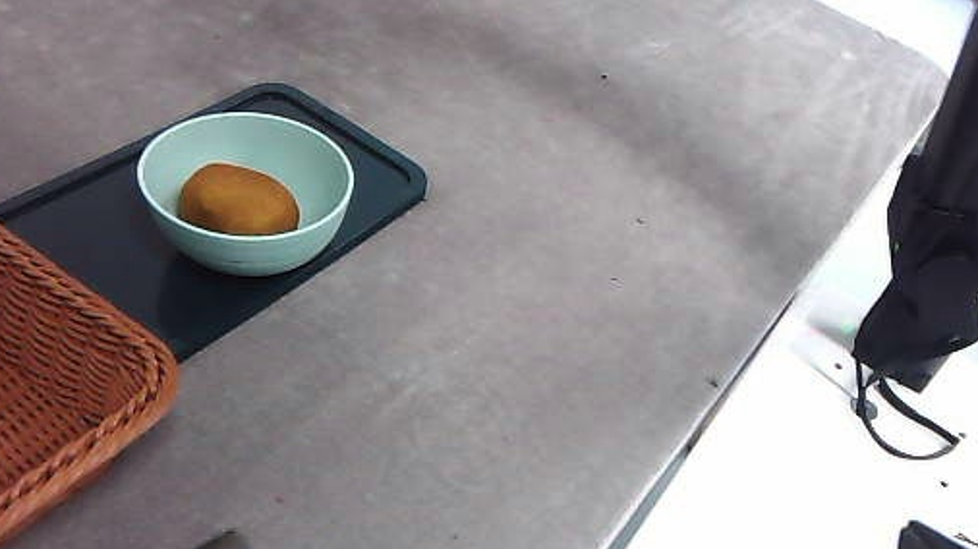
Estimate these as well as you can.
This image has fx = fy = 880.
Horizontal centring requires the orange-brown fruit to move toward the right.
In order to be centred horizontally, the bowl at pixel <256, 252> would have to be shifted to the right.
